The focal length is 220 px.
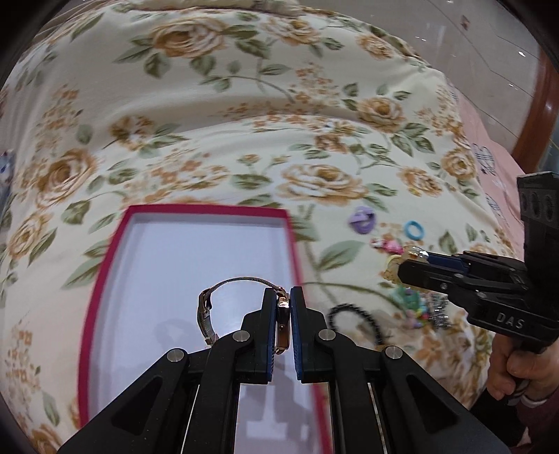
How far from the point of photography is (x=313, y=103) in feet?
1.540

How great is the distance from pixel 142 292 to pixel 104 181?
272 mm

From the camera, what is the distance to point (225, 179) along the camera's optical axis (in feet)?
1.069

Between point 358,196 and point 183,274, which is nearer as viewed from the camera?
point 183,274

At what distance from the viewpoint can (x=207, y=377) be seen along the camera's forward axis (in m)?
0.055

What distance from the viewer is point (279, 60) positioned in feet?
1.263

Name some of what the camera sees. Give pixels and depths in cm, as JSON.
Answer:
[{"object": "watch", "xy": [282, 324], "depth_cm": 10.9}, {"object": "red box", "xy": [104, 276], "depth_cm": 16.8}]

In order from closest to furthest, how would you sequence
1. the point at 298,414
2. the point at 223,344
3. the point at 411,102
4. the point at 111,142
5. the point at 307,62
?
the point at 223,344, the point at 298,414, the point at 111,142, the point at 307,62, the point at 411,102

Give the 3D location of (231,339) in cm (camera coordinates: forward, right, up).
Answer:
(7.7, -2.0, -3.9)

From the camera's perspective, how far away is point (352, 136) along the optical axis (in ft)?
1.609

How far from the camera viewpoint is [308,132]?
1.481 feet

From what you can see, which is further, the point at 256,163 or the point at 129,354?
the point at 256,163

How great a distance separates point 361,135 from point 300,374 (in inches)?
23.02

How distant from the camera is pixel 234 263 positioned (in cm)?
23.4

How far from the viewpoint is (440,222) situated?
339 millimetres

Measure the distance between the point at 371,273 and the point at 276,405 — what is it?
18.6cm

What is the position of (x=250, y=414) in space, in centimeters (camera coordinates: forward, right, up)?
(13.5, -2.7, -14.8)

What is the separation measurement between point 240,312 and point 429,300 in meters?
0.235
